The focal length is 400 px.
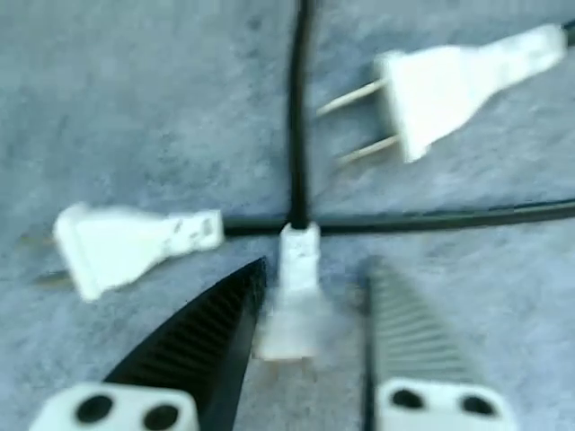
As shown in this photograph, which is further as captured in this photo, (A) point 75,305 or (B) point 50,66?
(A) point 75,305

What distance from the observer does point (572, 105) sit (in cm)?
9.0

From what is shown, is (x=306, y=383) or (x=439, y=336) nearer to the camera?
(x=439, y=336)

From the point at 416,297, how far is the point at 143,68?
0.084 meters

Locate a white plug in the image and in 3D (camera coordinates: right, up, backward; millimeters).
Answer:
(290, 310), at (1, -27, -114)

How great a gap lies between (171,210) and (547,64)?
91 millimetres

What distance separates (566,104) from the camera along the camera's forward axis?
0.296 ft

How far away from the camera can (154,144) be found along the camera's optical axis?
94 mm

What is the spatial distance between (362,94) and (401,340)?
2.14 inches

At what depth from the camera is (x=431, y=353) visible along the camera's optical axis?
0.278 feet

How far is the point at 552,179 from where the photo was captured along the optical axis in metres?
0.098

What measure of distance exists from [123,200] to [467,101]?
82mm

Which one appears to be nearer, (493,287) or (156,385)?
(156,385)

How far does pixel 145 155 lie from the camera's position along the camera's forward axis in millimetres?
95

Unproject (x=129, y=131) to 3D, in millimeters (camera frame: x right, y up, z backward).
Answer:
(-36, 19, -93)

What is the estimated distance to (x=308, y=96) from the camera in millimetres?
89

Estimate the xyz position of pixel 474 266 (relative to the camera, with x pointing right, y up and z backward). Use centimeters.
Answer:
(5.0, -1.4, -10.9)

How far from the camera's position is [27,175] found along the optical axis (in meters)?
0.097
